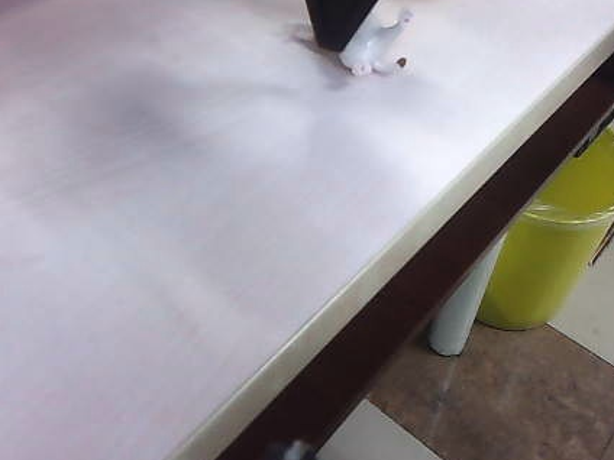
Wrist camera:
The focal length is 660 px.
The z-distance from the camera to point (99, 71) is 287 millimetres.
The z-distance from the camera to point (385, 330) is 303 millimetres.
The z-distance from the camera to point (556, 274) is 931 millimetres.
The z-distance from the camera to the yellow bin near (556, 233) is 859 millimetres.
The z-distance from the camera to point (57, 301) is 211 millimetres.
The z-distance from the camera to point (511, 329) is 1033 millimetres.
